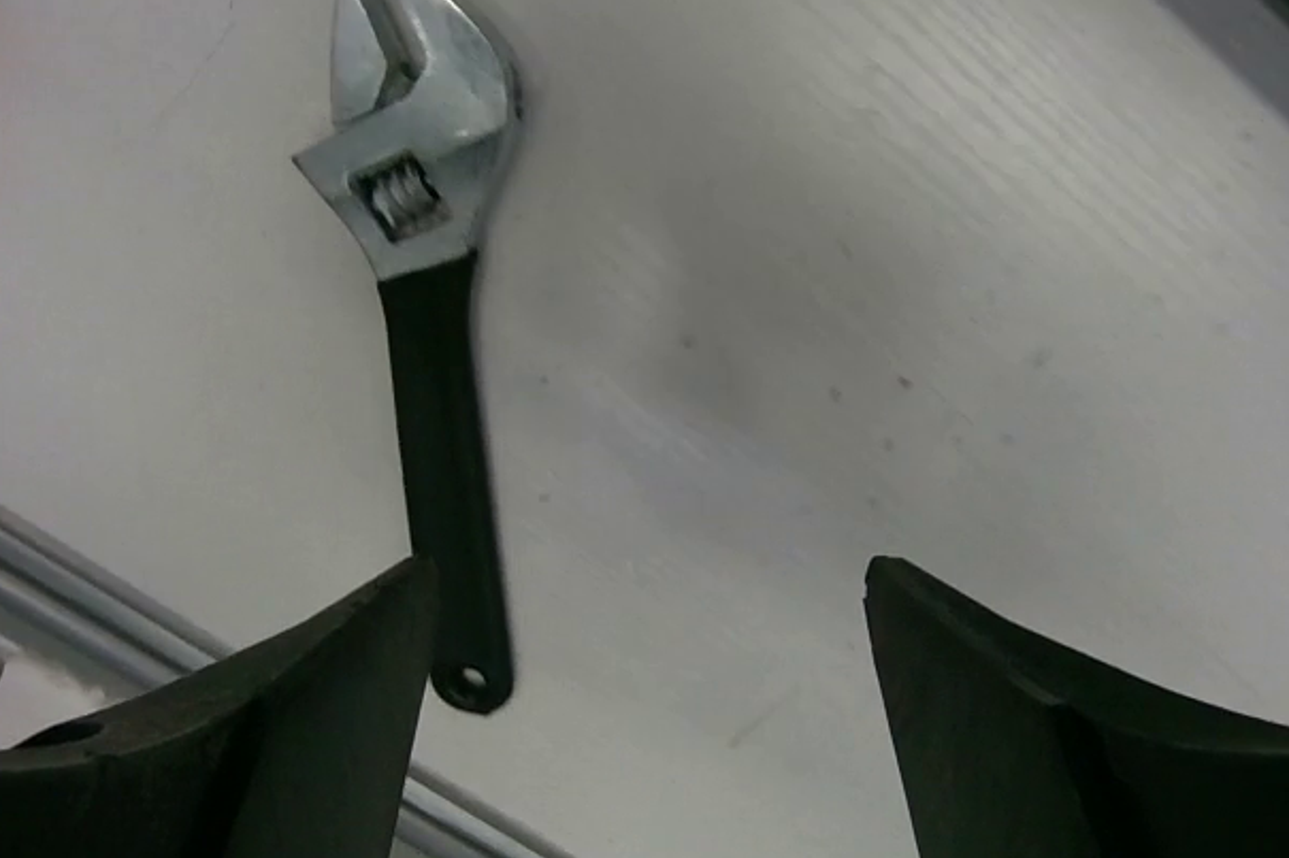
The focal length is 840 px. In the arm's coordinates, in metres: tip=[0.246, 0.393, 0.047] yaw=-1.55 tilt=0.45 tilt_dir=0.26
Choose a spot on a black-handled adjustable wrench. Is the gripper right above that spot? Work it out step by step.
Black-handled adjustable wrench: pixel (425, 79)
Spot straight below the gripper: (677, 448)
Gap right in the picture ~ -0.049 m
Gap up in the picture ~ 0.082 m
Picture right, in the arm's axes = (cos(yaw), sin(yaw)) = (cos(-1.55), sin(-1.55)) = (0.021, -1.000)
Picture up, in the arm's axes = (-sin(yaw), cos(yaw)) = (1.000, 0.021)
Move = gap right * picture right + gap up * picture up = -0.049 * (0.021, -1.000) + 0.082 * (1.000, 0.021) = (0.081, 0.051) m
Target = tip + move = (0.246, 0.393) + (0.081, 0.051) = (0.327, 0.444) m
Length of the move = sqrt(0.081**2 + 0.051**2) = 0.096 m
Lined up (within 0.02 m)? 0.096 >= 0.02, so no
